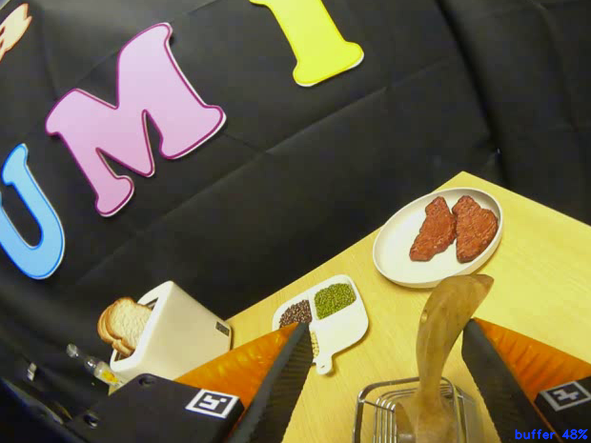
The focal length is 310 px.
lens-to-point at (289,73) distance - 565 mm
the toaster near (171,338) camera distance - 413 mm
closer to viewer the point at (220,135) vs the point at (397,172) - the point at (220,135)
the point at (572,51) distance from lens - 347 mm
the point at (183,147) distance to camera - 574 mm
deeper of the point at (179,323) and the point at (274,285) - the point at (274,285)
